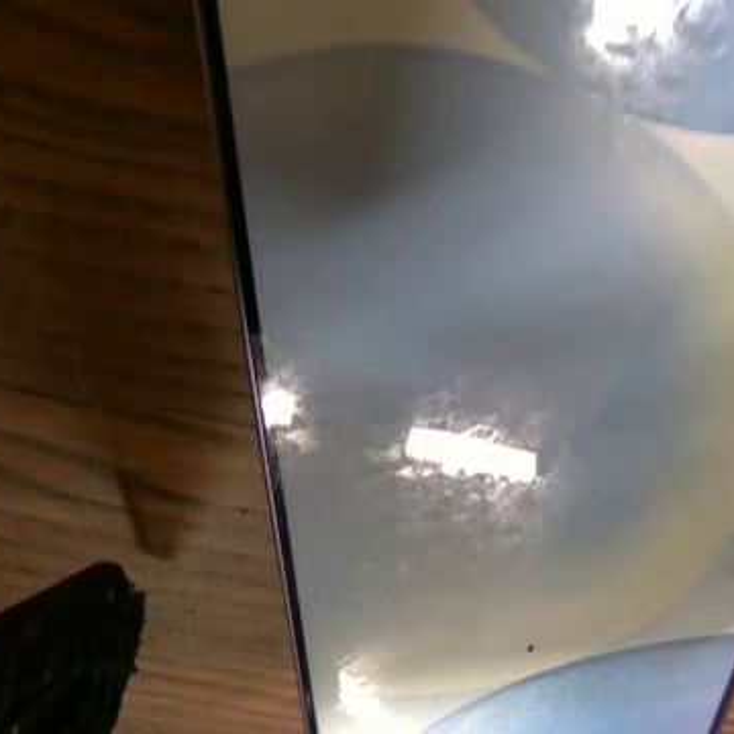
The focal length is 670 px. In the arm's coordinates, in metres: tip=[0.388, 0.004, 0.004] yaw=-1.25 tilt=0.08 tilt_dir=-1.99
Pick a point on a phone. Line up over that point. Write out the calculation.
Phone: pixel (580, 196)
Going straight down, the gripper lands at: (454, 564)
Gap right in the image ≈ 0.014 m
Gap up in the image ≈ 0.057 m
Image right, in the arm's axes = (cos(yaw), sin(yaw)) = (cos(-1.25), sin(-1.25)) = (0.315, -0.949)
Image up, in the arm's axes = (-sin(yaw), cos(yaw)) = (0.949, 0.315)
Move = gap right × image right + gap up × image up = 0.014 × (0.315, -0.949) + 0.057 × (0.949, 0.315) = (0.059, 0.005) m
Target = tip + move = (0.388, 0.004) + (0.059, 0.005) = (0.447, 0.009) m
Distance to move = √(0.059² + 0.005²) = 0.059 m
Lined up already (within 0.02 m)? 0.059 ≥ 0.02, so no
